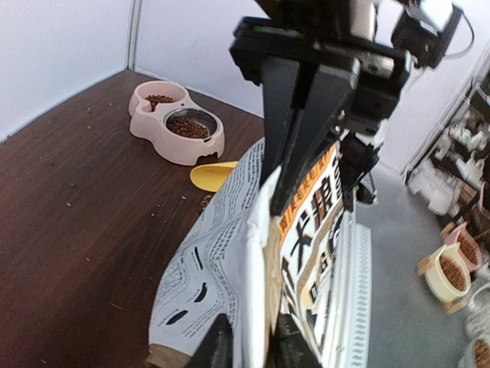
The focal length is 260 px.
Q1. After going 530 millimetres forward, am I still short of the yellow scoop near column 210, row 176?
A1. no

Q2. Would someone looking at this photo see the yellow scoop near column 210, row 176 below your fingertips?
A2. no

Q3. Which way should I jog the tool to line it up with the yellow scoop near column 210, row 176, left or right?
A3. left

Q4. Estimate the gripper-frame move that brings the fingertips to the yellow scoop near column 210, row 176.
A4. left 78 millimetres / down 74 millimetres / forward 358 millimetres

